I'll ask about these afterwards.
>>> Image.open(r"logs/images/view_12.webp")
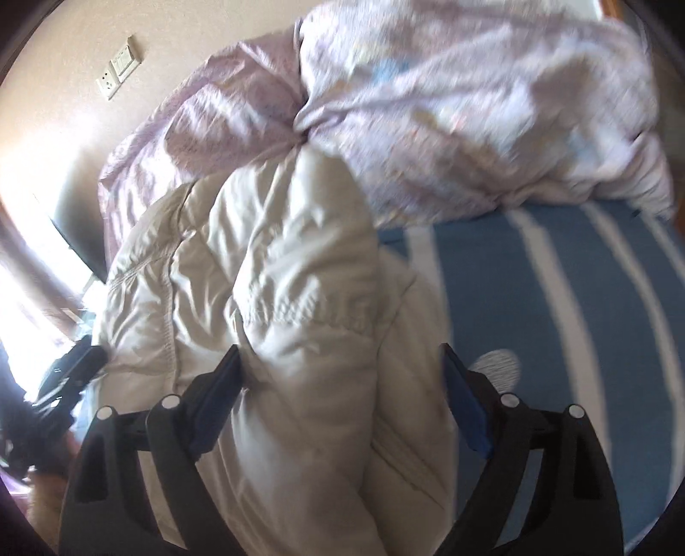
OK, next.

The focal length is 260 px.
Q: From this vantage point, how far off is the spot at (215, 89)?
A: Its depth is about 28.3 cm.
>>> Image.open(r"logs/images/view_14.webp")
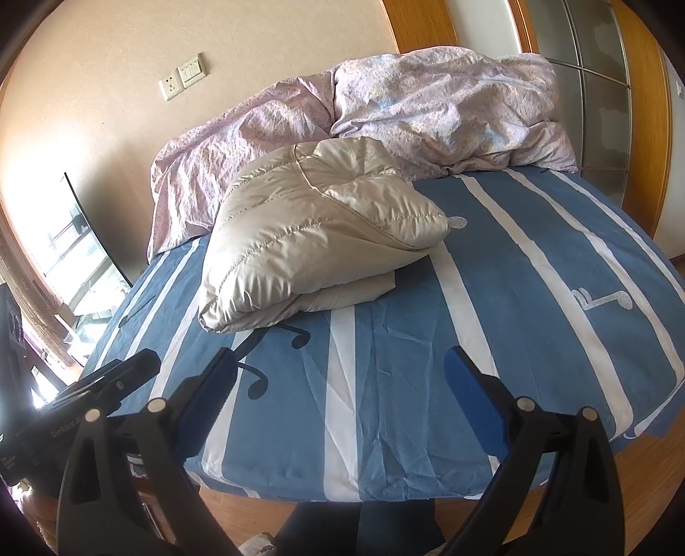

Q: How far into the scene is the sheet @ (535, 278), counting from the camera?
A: Its depth is about 25.9 cm.
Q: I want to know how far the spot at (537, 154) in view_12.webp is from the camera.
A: The camera is 23.1 cm from the spot at (537, 154) in view_12.webp.
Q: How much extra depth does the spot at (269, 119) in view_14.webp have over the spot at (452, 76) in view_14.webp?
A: Roughly 10.6 cm farther from the camera.
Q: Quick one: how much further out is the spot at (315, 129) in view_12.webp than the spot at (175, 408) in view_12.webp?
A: 24.4 cm more distance.
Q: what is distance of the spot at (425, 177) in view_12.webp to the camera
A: 27.0 cm from the camera.
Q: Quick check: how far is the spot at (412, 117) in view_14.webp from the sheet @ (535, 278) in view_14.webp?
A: That's roughly 40.7 cm.
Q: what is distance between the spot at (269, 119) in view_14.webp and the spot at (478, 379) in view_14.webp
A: Just about 63.3 cm.
